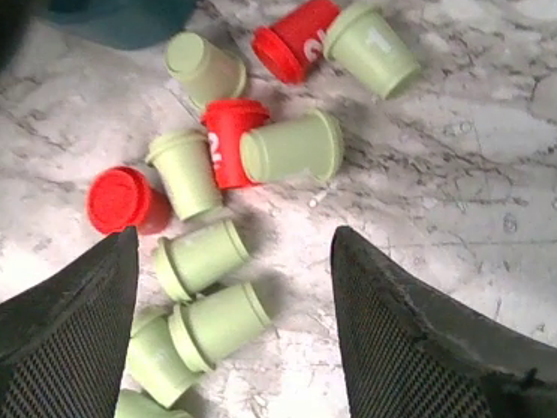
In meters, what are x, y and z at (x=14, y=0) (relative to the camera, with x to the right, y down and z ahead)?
(-0.089, -0.070, 0.190)

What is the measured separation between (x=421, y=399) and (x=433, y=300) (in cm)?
2.2

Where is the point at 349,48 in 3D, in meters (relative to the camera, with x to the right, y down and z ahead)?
(0.034, -0.077, 0.281)

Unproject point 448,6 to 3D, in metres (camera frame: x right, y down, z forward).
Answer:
(0.087, -0.103, 0.300)

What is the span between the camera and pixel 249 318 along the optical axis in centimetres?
27.5

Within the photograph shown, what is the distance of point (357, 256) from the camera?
0.405 feet

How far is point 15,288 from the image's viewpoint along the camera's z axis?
13.72 inches

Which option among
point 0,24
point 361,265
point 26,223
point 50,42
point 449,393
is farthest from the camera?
point 50,42

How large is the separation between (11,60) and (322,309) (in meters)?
0.178

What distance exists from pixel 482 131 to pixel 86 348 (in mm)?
232

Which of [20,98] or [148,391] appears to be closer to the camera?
[148,391]

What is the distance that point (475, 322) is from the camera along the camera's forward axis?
92mm

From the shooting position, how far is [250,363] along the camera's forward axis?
296 mm

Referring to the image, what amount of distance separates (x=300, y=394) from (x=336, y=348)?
0.028m

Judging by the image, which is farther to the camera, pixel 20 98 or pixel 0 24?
pixel 20 98

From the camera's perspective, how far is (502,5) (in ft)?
0.956

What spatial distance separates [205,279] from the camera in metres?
0.287

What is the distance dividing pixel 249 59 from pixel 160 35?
0.054 m

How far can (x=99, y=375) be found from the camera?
110 millimetres

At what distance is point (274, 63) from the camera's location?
29.2 centimetres

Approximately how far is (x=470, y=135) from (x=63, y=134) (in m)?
0.239

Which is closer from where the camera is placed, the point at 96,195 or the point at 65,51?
the point at 96,195

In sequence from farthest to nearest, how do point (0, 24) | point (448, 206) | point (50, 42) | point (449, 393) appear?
point (50, 42) > point (448, 206) > point (0, 24) > point (449, 393)
